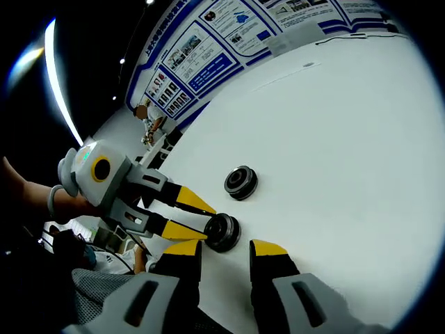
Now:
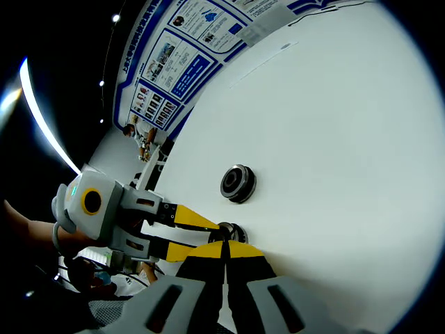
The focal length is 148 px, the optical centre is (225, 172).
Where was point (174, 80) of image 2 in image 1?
[194, 73]
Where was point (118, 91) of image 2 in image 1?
[136, 72]
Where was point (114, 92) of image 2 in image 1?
[132, 73]
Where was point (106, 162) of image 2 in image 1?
[110, 139]
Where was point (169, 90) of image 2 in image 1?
[186, 81]
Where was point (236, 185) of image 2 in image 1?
[239, 183]
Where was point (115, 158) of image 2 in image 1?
[119, 137]
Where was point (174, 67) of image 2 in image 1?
[196, 60]
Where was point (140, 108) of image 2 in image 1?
[155, 93]
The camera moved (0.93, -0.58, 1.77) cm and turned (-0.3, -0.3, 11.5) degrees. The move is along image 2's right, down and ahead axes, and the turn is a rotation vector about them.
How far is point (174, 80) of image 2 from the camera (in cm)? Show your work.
Same point in image 1: (194, 73)
Lens distortion: too large to triangulate
Estimated depth: about 214.2 cm
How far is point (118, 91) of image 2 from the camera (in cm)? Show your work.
Same point in image 1: (136, 72)
Lens distortion: too large to triangulate
Estimated depth: about 239.2 cm
